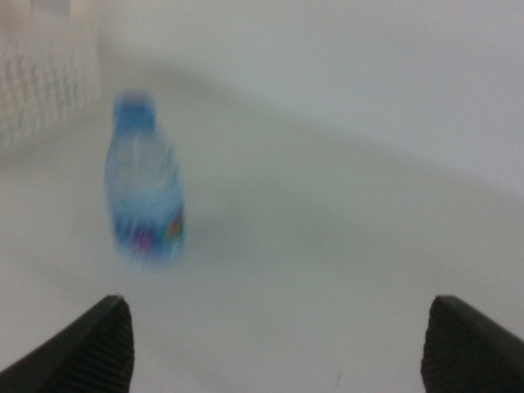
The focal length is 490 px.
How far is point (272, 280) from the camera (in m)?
0.447
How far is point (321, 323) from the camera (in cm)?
41.2
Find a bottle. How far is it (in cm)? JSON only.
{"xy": [147, 183], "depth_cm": 39.0}
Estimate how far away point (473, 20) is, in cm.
49.7
